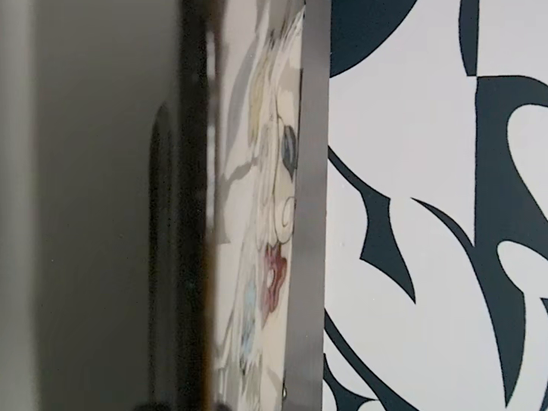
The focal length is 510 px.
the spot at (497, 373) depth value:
52.2 centimeters
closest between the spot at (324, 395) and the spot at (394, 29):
the spot at (394, 29)
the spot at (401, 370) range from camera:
54.7 centimeters
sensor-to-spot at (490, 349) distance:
51.8 centimeters
